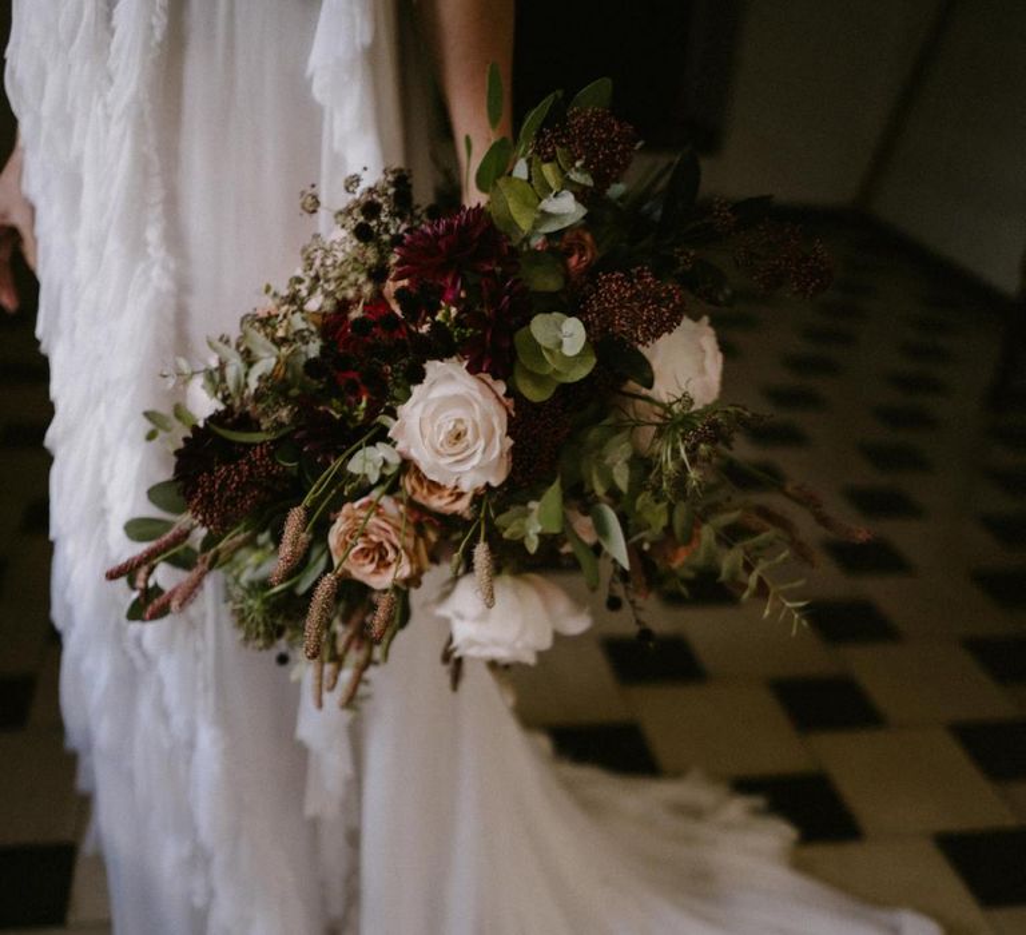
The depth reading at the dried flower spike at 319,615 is 101 cm.
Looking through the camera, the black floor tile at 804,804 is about 182 cm away.
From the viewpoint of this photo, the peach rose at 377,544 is 103 cm away.
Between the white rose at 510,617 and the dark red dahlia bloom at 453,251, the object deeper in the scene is the white rose.
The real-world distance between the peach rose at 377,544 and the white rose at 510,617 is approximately 17 cm.
